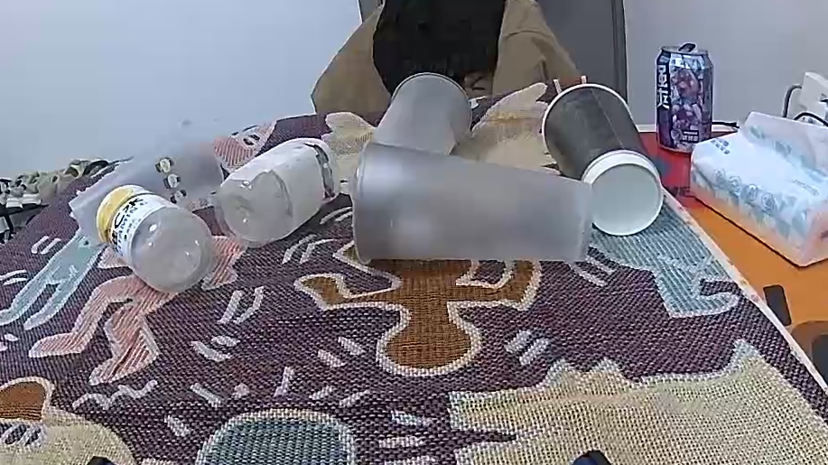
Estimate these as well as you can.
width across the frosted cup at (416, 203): 6.4 cm
